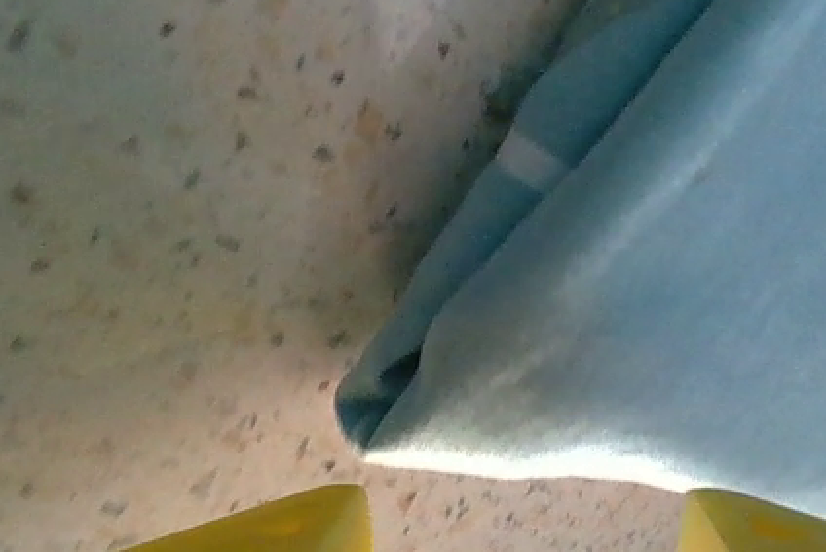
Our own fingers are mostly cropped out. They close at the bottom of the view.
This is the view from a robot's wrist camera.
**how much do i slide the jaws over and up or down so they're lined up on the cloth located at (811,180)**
Right by 4.5 cm, then up by 2.8 cm.

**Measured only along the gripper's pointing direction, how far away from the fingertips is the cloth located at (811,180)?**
Approx. 4.4 cm.

